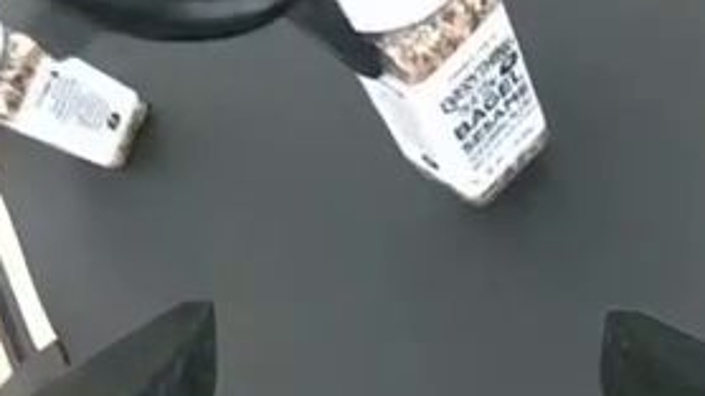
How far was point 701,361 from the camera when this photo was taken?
89 millimetres

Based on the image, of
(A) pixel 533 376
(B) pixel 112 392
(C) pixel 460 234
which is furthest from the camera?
(C) pixel 460 234

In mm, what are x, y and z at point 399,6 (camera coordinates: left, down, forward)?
(-13, -56, 239)

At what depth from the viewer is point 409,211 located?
35.0 centimetres

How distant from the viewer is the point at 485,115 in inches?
11.21

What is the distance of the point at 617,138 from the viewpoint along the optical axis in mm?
319

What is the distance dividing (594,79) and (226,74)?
0.18m

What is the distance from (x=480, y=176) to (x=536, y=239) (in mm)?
37

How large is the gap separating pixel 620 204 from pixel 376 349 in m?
0.11

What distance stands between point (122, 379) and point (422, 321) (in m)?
0.26

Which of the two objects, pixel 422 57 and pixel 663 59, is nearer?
pixel 422 57

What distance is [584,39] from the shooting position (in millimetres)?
336

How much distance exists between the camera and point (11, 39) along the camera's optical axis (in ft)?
1.20

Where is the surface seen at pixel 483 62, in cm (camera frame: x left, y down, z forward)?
(-4.2, -4.4, 26.5)

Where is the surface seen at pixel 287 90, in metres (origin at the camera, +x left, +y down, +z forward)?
(0.031, -0.052, 0.396)

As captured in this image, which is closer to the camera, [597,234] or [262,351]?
[597,234]

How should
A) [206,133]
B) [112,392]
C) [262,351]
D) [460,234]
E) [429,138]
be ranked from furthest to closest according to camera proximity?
1. [206,133]
2. [262,351]
3. [460,234]
4. [429,138]
5. [112,392]

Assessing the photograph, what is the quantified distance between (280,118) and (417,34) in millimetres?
160

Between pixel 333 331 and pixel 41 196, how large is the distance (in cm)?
20.3

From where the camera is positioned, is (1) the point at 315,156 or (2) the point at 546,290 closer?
(2) the point at 546,290

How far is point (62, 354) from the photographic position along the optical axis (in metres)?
0.41

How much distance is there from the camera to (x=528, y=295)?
318 millimetres

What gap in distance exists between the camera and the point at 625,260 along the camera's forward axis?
305 mm
